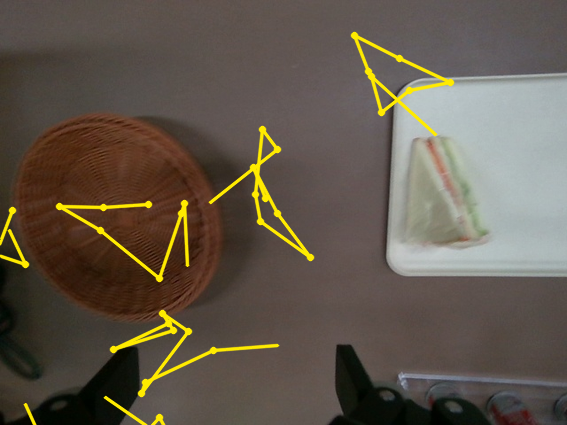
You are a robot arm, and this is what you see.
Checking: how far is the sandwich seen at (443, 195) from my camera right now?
0.439 meters.

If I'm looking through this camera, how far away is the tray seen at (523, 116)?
0.431 meters.

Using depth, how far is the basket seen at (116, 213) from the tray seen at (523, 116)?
0.562 meters.

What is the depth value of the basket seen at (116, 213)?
0.495 meters.

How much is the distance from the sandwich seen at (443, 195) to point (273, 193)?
0.225 meters.

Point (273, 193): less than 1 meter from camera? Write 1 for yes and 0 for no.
1

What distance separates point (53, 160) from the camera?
0.462 meters.

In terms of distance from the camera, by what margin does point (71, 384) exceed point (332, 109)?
0.164 meters.

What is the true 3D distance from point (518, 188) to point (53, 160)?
0.627 meters.

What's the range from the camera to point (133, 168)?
0.474 meters.

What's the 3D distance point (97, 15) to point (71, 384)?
0.606 meters.

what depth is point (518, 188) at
0.456 meters.

